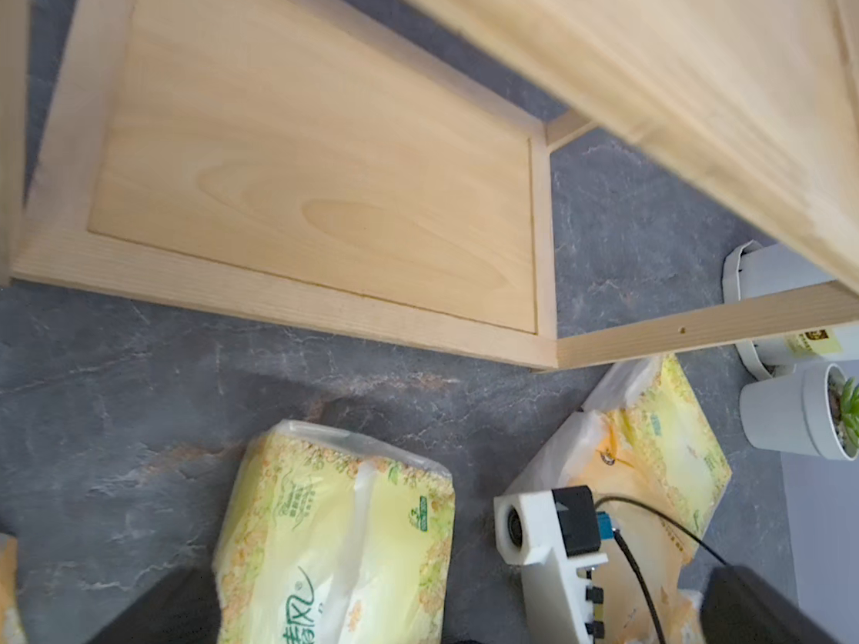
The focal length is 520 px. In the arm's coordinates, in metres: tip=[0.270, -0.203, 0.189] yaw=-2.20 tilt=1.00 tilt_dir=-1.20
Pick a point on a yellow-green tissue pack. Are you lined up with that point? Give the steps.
Yellow-green tissue pack: at (339, 523)
Where the gripper would land, going straight down: (188, 529)
Error right in the image ≈ 0.045 m
Error up in the image ≈ 0.003 m
Image right, in the arm's axes = (cos(yaw), sin(yaw)) = (cos(-2.20), sin(-2.20)) = (-0.589, -0.808)
Image up, in the arm's axes = (-sin(yaw), cos(yaw)) = (0.808, -0.589)
Move = error right × image right + error up × image up = 0.045 × (-0.589, -0.808) + 0.003 × (0.808, -0.589) = (-0.024, -0.038) m
New position = tip + move = (0.270, -0.203) + (-0.024, -0.038) = (0.246, -0.241) m
Distance to move = √((-0.024)² + (-0.038)²) = 0.045 m
Lined up (within 0.02 m)? 0.045 ≥ 0.02, so no
